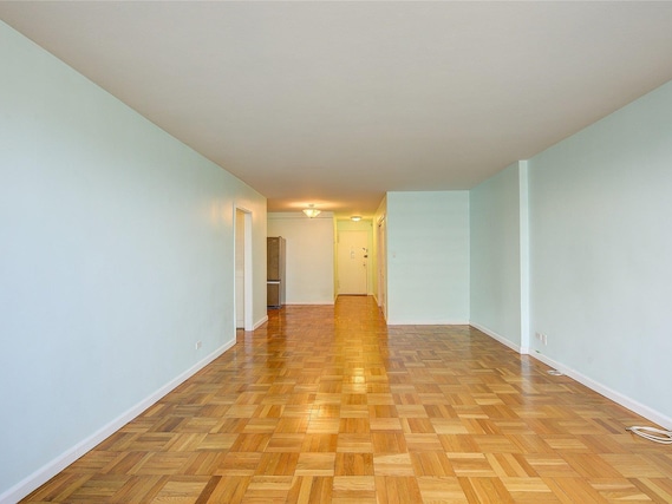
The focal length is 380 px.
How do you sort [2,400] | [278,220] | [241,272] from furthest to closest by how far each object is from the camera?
[278,220]
[241,272]
[2,400]

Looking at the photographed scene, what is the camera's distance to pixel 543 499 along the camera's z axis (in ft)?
6.13

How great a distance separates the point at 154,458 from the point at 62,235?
143 centimetres

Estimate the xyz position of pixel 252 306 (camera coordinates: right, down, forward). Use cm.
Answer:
(-137, 89, 619)

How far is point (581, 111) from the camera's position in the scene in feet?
9.93

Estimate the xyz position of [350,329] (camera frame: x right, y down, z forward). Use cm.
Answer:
(24, 130, 632)

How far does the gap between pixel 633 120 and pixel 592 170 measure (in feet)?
1.89

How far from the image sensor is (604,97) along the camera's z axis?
2754mm

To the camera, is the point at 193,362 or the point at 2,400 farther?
the point at 193,362

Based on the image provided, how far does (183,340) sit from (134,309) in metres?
0.95

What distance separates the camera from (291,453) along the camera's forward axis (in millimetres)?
2338

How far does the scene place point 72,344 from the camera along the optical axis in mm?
2245

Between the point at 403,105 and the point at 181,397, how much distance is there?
9.97 ft

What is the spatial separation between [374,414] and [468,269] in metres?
4.40

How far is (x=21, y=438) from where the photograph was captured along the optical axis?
190 centimetres

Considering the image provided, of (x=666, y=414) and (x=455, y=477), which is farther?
(x=666, y=414)

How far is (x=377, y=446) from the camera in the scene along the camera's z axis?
240 cm

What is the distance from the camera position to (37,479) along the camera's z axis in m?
1.99

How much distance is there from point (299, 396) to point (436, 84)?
268cm

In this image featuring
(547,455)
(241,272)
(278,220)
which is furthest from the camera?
(278,220)

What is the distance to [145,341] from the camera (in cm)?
304

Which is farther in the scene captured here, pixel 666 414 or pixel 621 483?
pixel 666 414

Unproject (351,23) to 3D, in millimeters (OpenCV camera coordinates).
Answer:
(74, -1102, 1819)
